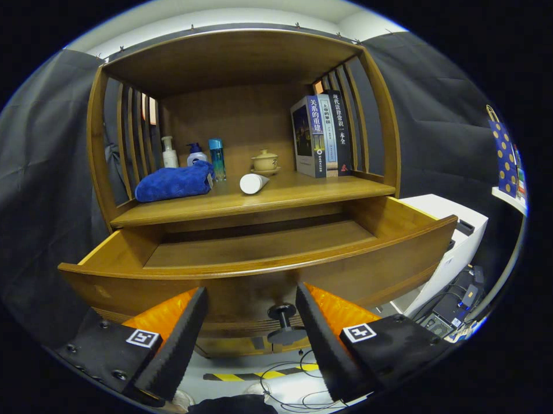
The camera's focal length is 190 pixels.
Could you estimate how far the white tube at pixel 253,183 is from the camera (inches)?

About 14.6 inches

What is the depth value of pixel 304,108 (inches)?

About 18.5 inches

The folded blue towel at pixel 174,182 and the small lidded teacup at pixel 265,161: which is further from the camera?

The small lidded teacup

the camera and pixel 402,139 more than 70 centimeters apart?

Yes

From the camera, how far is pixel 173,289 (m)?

About 0.131 meters

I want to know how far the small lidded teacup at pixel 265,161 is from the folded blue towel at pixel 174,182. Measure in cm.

About 29.3 centimeters

